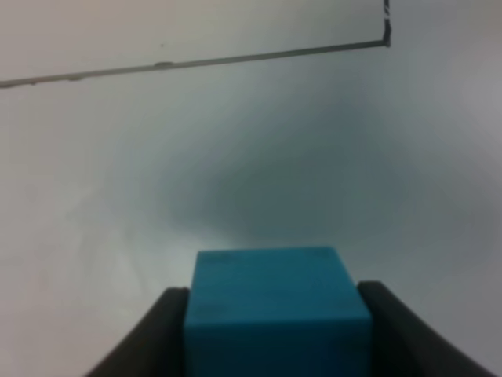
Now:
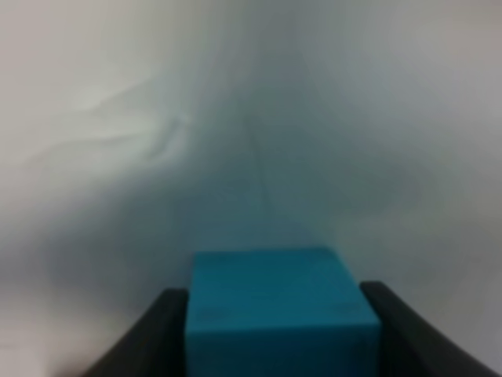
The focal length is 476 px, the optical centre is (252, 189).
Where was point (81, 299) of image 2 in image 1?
[31, 350]
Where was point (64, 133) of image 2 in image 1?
[20, 252]
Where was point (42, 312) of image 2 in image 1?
[9, 358]
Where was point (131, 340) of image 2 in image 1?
on the gripper
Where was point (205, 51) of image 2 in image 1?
[95, 203]
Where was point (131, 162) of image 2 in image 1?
[56, 267]
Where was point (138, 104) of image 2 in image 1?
[59, 234]
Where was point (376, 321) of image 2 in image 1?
on the gripper
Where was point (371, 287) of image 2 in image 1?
on the gripper
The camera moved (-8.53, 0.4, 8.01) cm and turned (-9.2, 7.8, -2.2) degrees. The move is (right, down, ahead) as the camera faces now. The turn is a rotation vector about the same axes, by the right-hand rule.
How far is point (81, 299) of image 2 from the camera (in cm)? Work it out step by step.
Same point in image 1: (31, 350)
Lens distortion: small
Without the rotation = (31, 350) rotated by (9.2, -7.8, 2.2) degrees = (-47, 267)
Disparity in x = -47 - 81 = -128 px
Pixels from centre = -47 - 252 = -299 px
Depth = (focal length * move right - pixels from centre * move ahead) / disparity = (476 * (-8.53) - (-299) * 8.01) / (-128) = (-4060.28 - (-2394.99)) / (-128) = -1665.29 / (-128) = 13.0 cm
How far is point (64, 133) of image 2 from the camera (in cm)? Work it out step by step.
Same point in image 1: (20, 252)
Lens distortion: small
Without the rotation = (20, 252) rotated by (9.2, -7.8, 2.2) degrees = (-65, 166)
Disparity in x = -65 - 64 = -129 px
Pixels from centre = -65 - 252 = -317 px
Depth = (focal length * move right - pixels from centre * move ahead) / disparity = (476 * (-8.53) - (-317) * 8.01) / (-129) = (-4060.28 - (-2539.17)) / (-129) = -1521.11 / (-129) = 11.8 cm
